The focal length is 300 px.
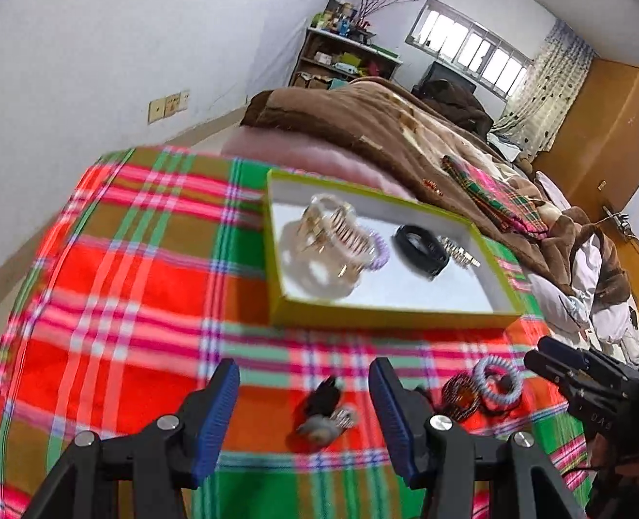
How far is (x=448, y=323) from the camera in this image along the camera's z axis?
0.788ft

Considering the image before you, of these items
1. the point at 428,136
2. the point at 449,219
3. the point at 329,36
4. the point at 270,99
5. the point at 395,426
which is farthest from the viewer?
the point at 329,36

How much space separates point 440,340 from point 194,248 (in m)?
0.218

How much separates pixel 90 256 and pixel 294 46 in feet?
7.049

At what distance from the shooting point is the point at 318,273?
0.242 meters

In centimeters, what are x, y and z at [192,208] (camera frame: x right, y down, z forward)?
(-11.0, -4.6, 24.2)

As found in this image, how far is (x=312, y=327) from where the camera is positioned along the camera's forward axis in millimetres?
202

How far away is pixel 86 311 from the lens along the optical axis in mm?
142

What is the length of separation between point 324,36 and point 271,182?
2229 mm

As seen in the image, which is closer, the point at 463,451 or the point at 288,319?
the point at 463,451

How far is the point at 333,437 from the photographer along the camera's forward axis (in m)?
0.141

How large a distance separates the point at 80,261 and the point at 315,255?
0.595 feet

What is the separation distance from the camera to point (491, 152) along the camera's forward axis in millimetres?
1508

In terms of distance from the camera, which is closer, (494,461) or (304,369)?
(494,461)

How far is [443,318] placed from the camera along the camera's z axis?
0.754 ft

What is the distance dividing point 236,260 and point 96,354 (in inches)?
4.90

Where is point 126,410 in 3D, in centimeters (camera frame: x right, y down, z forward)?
(-10.1, 7.8, 11.8)

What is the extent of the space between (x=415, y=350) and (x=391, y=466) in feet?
0.318

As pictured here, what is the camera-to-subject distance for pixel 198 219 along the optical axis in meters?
0.236

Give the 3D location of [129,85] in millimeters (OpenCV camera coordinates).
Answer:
(-585, -578, 687)

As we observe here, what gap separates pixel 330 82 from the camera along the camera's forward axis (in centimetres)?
198.1

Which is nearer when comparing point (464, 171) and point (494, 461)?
point (494, 461)

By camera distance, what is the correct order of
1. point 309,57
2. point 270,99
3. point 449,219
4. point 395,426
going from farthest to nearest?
1. point 309,57
2. point 270,99
3. point 449,219
4. point 395,426
